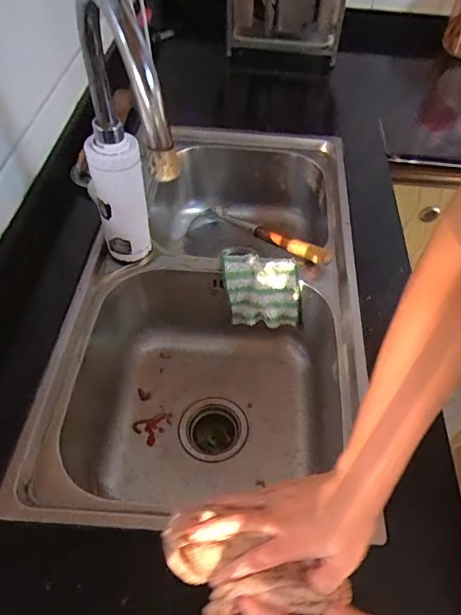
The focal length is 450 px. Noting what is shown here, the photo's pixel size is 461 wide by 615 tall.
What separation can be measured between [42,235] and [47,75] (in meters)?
0.284

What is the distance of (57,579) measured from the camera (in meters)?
0.407

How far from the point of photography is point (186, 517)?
1.378 ft

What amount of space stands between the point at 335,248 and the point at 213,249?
1.136 ft

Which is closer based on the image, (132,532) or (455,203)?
(455,203)

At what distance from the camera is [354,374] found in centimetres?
58.3

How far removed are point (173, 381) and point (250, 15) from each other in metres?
0.838

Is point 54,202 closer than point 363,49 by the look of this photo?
Yes

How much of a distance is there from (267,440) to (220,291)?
255mm

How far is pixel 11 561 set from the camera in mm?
415

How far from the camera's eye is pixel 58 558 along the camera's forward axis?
0.417 meters

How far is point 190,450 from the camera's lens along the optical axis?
27.43 inches

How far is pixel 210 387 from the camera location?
0.765m

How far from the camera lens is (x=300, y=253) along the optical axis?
2.300 ft

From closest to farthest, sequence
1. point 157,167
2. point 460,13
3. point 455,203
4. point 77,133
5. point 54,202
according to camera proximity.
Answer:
point 455,203, point 157,167, point 54,202, point 77,133, point 460,13

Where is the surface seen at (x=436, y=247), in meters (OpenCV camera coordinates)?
(0.173, -0.050, 0.370)

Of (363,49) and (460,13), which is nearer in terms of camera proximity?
(460,13)

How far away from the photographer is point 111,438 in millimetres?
691

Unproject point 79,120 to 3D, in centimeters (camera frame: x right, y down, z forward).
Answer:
(-25.3, -31.4, 79.2)

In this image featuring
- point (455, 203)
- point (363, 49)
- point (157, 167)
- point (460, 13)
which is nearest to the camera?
point (455, 203)

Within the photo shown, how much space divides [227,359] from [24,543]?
0.426 m

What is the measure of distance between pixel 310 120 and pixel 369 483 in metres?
1.048

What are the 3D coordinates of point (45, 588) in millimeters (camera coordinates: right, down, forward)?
(-169, 257, 402)
